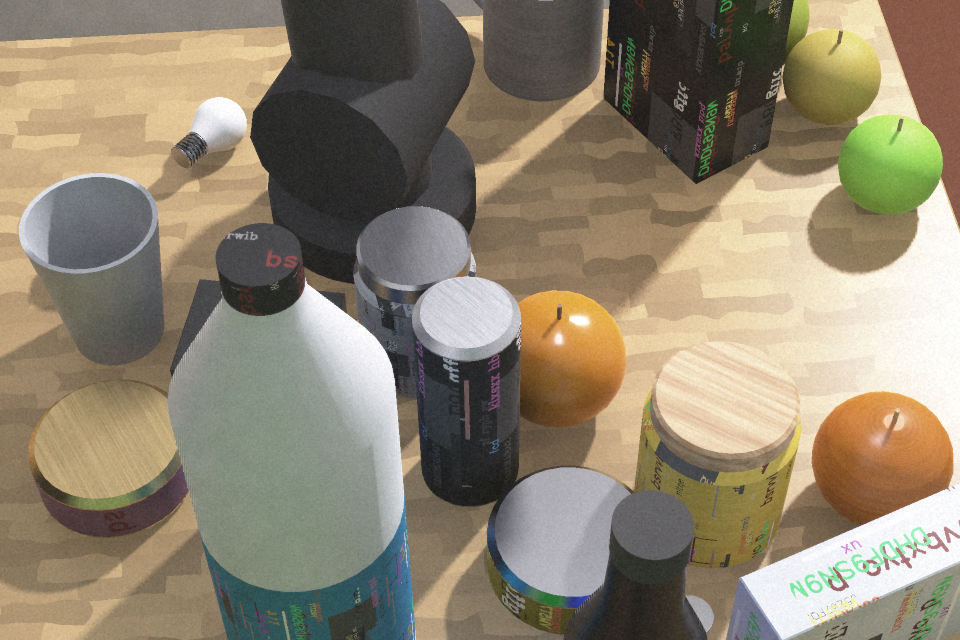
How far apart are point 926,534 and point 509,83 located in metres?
0.446

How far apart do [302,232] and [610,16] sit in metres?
0.242

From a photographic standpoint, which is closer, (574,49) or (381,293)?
(381,293)

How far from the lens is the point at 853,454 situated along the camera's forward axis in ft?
2.680

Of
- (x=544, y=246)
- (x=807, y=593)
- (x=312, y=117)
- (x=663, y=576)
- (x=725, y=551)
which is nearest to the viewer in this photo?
(x=663, y=576)

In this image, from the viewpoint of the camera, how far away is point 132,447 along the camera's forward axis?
0.852m

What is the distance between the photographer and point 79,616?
828mm

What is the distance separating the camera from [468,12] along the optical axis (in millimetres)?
1404

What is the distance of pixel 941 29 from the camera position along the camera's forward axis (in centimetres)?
240.4

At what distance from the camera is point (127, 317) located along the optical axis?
89.9 cm

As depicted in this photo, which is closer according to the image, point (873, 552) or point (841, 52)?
point (873, 552)

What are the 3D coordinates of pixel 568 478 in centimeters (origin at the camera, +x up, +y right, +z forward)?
(-8.2, 4.6, 83.7)

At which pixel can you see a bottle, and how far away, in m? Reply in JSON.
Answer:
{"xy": [293, 455], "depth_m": 0.595}

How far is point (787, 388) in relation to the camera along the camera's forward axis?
31.10 inches

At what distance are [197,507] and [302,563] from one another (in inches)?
1.88

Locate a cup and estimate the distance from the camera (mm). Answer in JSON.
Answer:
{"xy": [93, 236], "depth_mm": 928}

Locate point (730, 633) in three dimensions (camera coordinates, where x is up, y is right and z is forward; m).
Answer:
(-0.151, 0.121, 0.781)

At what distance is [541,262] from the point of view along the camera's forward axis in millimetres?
981

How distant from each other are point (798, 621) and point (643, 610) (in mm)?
152
